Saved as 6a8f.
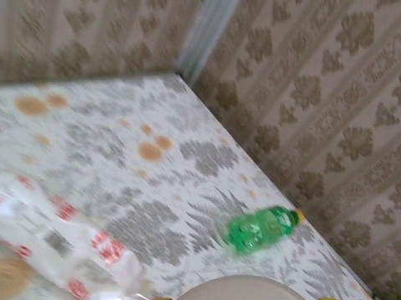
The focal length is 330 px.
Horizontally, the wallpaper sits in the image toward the right.
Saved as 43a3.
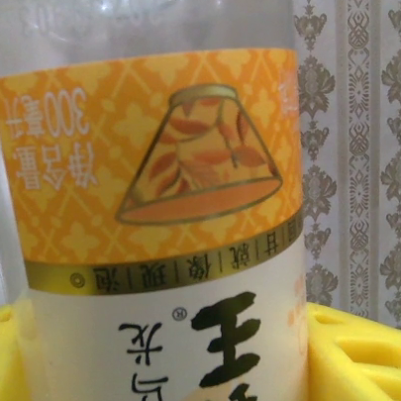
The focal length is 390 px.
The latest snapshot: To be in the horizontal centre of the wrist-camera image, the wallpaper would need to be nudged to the left.
